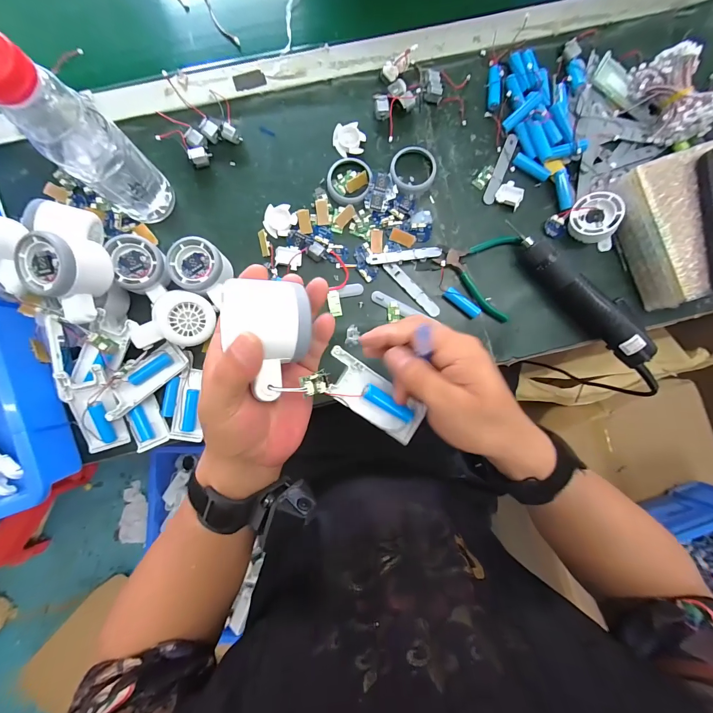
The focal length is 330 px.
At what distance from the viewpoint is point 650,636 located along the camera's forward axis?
252 millimetres

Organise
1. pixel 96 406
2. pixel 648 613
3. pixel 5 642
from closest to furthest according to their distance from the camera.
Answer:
pixel 648 613 < pixel 96 406 < pixel 5 642

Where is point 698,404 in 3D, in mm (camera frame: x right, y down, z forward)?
(758, 106, 722)

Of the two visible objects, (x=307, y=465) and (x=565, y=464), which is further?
(x=307, y=465)

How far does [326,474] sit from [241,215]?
371mm

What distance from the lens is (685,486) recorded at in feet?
2.396

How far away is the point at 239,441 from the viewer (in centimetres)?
22.3

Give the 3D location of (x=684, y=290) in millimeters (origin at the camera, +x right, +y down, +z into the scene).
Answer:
(376, -75, 373)

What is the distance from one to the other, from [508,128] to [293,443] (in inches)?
18.42

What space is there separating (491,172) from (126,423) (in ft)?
1.811

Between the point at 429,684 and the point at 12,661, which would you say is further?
the point at 12,661

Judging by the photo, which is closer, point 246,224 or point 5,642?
point 246,224

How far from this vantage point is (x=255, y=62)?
16.45 inches

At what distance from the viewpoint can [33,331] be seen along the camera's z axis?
367mm

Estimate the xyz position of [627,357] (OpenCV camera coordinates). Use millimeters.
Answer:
(325, 1, 390)

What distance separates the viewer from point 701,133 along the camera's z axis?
15.83 inches

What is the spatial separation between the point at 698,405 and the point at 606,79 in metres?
0.708

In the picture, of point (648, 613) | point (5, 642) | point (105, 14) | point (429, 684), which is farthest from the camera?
point (5, 642)

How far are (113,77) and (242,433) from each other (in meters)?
0.499

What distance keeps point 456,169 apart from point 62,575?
164.4 cm

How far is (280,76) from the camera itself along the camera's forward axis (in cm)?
41.8

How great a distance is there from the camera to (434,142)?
42.5cm

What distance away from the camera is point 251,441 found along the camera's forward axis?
0.233 meters
